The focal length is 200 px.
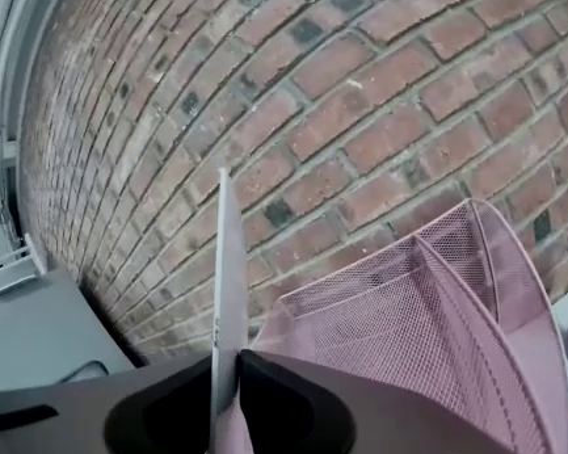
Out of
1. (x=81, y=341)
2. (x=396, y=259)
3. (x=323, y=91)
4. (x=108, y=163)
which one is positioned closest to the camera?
(x=323, y=91)

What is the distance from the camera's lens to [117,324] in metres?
0.583

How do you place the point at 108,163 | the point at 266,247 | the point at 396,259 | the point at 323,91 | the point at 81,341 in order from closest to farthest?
1. the point at 323,91
2. the point at 396,259
3. the point at 266,247
4. the point at 108,163
5. the point at 81,341

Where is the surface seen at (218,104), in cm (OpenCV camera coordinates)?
(-9.3, -19.5, 27.8)

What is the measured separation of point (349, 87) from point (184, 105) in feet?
0.842

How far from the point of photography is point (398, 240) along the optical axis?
271 millimetres

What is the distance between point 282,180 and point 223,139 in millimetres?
114

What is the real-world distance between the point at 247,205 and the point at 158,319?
46.7 centimetres

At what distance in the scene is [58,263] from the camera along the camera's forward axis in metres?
0.660

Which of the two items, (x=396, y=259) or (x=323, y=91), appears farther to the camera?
(x=396, y=259)

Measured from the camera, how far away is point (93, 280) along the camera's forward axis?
1.783 ft

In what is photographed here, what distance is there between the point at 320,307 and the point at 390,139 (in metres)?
0.265

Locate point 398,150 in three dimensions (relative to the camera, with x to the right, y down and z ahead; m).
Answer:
(0.149, -0.099, 0.247)

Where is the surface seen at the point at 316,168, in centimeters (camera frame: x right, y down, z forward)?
(4.6, -7.9, 27.6)

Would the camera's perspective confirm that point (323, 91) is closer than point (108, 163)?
Yes

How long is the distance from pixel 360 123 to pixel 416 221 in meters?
0.145

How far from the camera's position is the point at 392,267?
11.01 inches

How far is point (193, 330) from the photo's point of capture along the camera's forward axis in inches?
17.18

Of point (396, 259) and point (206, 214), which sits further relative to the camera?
point (206, 214)

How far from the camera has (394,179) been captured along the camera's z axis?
257 millimetres

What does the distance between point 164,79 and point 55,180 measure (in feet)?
2.291

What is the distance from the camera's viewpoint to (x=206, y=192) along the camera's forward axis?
1.056ft

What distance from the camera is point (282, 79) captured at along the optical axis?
251 mm
